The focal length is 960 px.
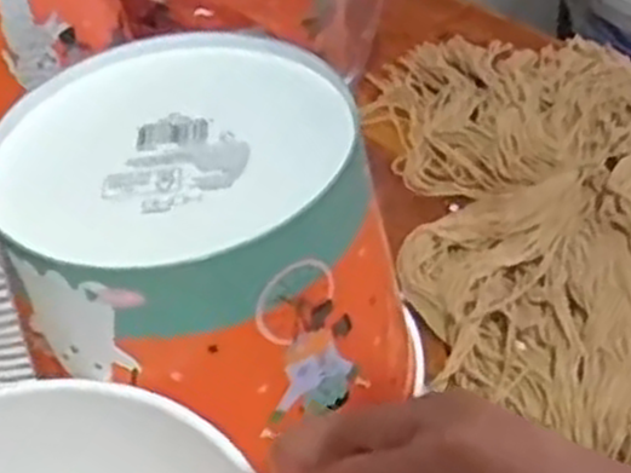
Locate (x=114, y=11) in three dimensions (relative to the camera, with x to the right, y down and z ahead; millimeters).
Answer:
(-90, -102, 443)

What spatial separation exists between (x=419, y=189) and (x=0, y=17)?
0.275 m

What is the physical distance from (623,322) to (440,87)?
24.2cm

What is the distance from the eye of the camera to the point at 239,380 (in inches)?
12.75

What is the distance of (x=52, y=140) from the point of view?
1.157 feet

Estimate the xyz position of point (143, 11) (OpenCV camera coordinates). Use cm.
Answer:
(-9.7, -12.8, 55.4)

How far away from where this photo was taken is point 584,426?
1.416 feet

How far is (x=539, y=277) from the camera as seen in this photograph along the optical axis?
0.476 metres

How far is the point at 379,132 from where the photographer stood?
620 mm

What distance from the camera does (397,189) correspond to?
577mm

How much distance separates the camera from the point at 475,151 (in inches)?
23.03

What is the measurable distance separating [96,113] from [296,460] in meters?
0.169

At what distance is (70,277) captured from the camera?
0.303 m

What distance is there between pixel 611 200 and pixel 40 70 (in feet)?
0.932

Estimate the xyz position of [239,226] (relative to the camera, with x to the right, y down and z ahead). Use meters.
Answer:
(-0.024, -0.003, 0.312)

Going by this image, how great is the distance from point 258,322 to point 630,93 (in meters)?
0.343

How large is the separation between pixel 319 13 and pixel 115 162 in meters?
0.258

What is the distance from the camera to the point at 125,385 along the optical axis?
0.324 metres
